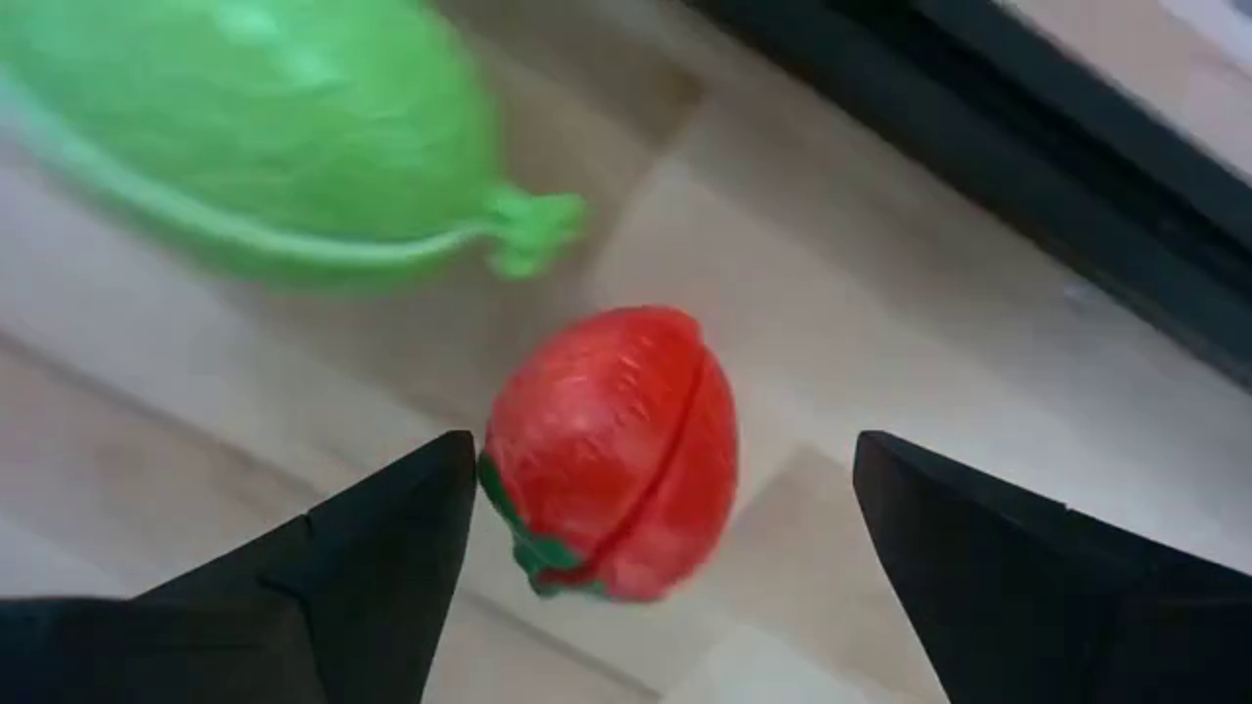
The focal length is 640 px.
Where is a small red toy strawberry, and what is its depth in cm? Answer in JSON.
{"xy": [611, 454], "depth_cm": 9.1}
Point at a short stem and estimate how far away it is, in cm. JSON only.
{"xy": [531, 229], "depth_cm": 10.3}
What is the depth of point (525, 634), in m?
0.154
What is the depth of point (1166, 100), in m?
0.093
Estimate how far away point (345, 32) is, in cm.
8.0
